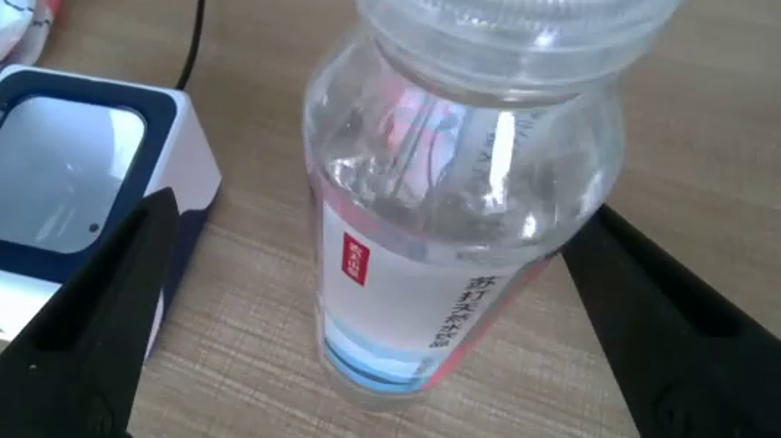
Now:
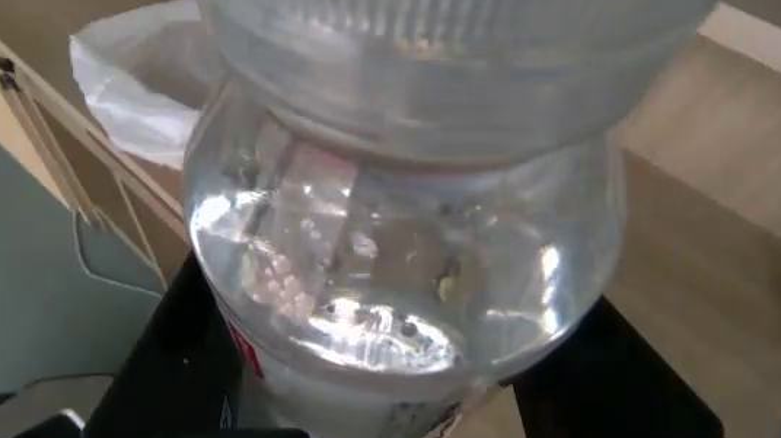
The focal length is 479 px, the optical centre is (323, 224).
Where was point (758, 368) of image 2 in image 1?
out of view
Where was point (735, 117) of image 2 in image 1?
out of view
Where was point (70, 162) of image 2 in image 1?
out of view
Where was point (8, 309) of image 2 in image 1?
out of view
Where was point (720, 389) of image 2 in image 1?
out of view
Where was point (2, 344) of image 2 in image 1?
out of view
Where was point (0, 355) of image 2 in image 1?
out of view
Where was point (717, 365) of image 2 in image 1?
out of view
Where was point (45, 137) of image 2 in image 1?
out of view
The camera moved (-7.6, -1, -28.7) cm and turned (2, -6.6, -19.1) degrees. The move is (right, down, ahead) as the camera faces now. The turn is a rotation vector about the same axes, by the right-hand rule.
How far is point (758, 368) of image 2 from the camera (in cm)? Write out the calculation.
Match in image 1: out of view, so can't triangulate
Depth by eye ≈ 48.0 cm
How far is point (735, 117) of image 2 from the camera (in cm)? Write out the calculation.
Match in image 1: out of view, so can't triangulate
Depth by eye ≈ 50.1 cm
